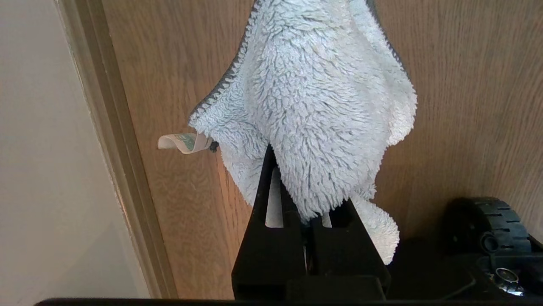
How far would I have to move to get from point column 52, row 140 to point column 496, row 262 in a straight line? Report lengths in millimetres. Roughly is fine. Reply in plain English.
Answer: Going straight from point column 52, row 140 to point column 496, row 262 covers 573 mm.
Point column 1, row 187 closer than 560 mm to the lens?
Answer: Yes
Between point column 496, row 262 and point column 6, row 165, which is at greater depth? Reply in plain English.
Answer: Comparing how far point column 496, row 262 and point column 6, row 165 are from the camera, the farther is point column 496, row 262.
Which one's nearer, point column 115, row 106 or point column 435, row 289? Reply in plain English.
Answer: The nearer to the camera, of point column 115, row 106 and point column 435, row 289, is point column 435, row 289.
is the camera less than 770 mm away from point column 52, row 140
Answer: Yes
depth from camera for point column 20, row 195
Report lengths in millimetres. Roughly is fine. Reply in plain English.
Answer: The camera depth at point column 20, row 195 is 301 mm.
